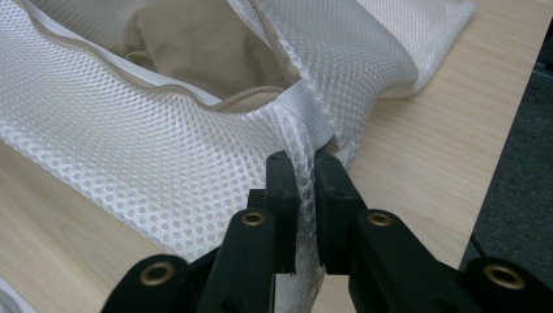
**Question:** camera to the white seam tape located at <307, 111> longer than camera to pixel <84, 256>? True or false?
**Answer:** false

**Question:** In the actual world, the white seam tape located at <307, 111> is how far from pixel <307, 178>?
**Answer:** 3.3 cm

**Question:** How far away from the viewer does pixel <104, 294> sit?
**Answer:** 25.6 cm

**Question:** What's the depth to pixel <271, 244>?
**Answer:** 6.1 cm

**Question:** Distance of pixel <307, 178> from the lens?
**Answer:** 9.6 cm

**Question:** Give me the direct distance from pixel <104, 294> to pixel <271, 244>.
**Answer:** 27.1 cm

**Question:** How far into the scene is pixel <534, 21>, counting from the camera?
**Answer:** 33.6 cm

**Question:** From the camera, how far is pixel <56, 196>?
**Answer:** 30.0 cm

